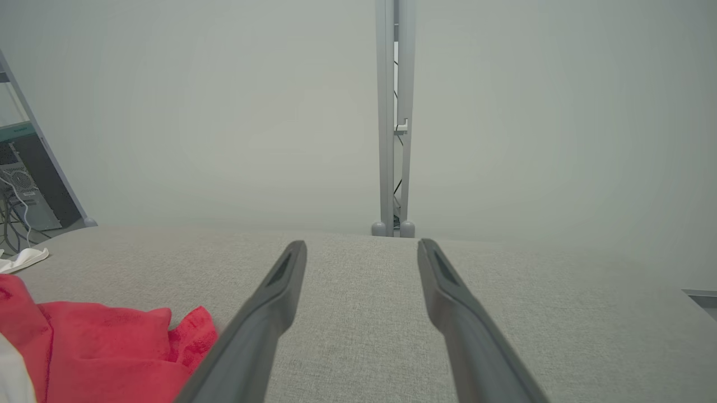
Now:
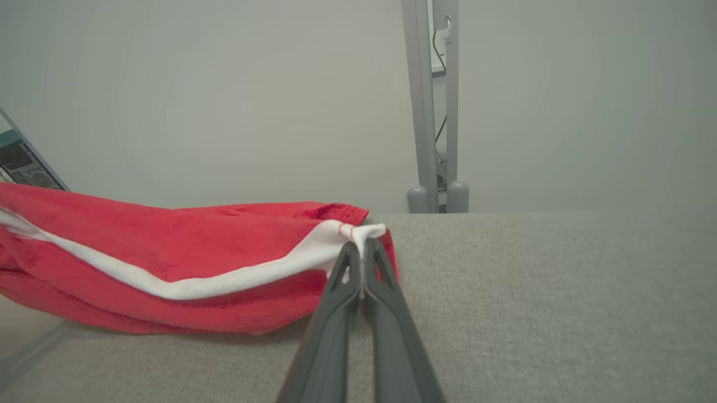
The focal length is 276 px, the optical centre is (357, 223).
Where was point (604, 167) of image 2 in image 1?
[499, 220]
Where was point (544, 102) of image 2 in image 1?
[462, 175]
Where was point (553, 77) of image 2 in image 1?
[466, 161]
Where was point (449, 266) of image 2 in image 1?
[390, 259]
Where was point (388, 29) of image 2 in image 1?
[368, 118]
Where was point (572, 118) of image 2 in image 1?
[478, 187]
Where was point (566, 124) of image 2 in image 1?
[475, 190]
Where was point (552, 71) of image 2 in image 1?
[466, 158]
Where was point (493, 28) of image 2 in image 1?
[432, 128]
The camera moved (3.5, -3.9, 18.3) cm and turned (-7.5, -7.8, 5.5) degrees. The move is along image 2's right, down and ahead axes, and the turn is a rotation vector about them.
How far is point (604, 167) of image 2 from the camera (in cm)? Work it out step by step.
Same point in image 1: (499, 220)
Lens distortion: too large to triangulate
Depth by eye ≈ 43.0 cm
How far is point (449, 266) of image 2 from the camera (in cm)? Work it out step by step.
Same point in image 1: (390, 259)
Lens distortion: small
With the camera's turn undone = (390, 259) rotated by (7.5, 7.8, -5.5) degrees = (430, 218)
Disparity in y = 218 − 266 = -48 px
Pixels from centre = 218 − 223 = -5 px
Depth = (focal length × move down − pixels from centre × move ahead) ÷ disparity = (276 × (-3.9) − (-5) × 18.3) ÷ (-48) = (-1076.4 − (-91.5)) ÷ (-48) = -984.9 ÷ (-48) = 20.5 cm
